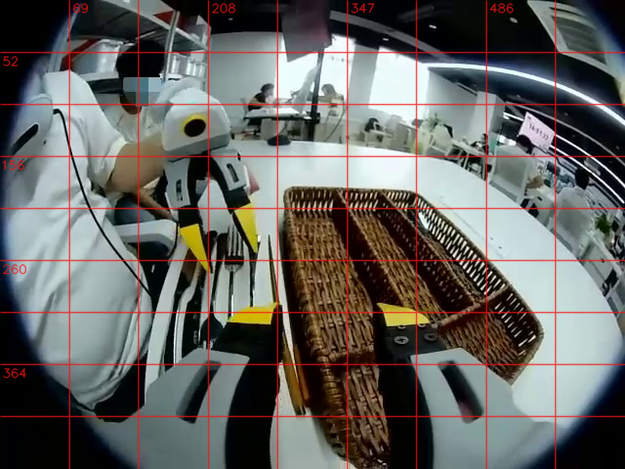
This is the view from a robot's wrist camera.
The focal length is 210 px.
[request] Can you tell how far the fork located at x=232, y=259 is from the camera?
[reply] Approximately 23.9 cm.
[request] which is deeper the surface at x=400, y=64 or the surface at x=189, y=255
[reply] The surface at x=400, y=64.
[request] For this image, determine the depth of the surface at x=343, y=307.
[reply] Approximately 20.2 cm.
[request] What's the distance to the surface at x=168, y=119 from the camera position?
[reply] Approximately 13.7 cm.
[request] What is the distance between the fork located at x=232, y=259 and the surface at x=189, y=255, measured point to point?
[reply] Approximately 6.4 cm.
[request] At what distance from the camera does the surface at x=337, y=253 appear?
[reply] Approximately 27.2 cm.
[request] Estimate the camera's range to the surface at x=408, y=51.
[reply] Approximately 307.2 cm.
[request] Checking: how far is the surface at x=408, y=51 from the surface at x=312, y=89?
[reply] Approximately 418.4 cm.
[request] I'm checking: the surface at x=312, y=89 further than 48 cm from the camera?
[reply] Yes.
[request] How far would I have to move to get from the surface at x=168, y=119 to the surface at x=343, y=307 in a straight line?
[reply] Approximately 25.7 cm.
